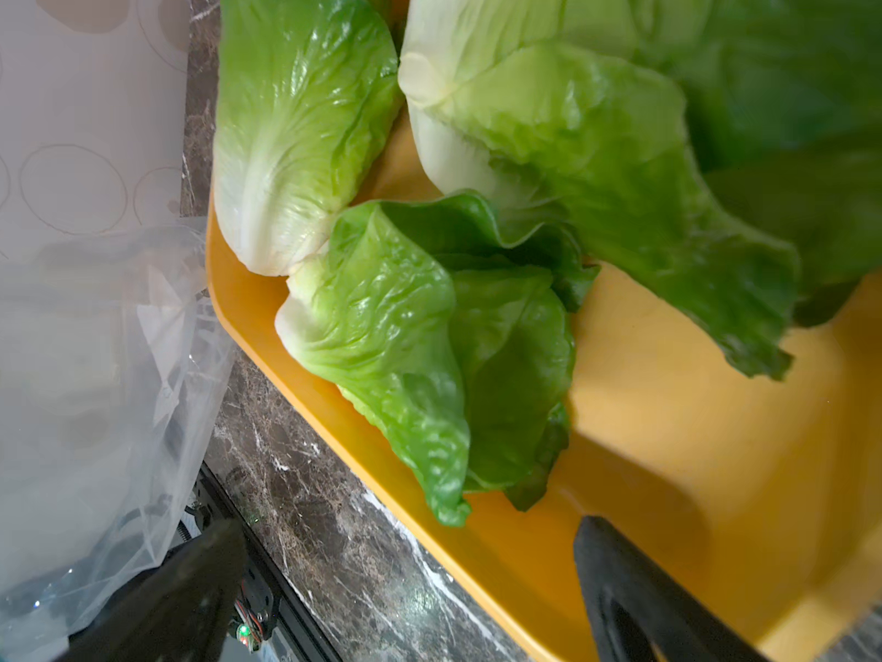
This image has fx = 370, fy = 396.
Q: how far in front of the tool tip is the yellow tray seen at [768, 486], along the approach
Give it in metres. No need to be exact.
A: Something like 0.03 metres.
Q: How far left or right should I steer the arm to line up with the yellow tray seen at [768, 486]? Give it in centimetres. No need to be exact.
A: For the yellow tray seen at [768, 486]: 12 centimetres right.
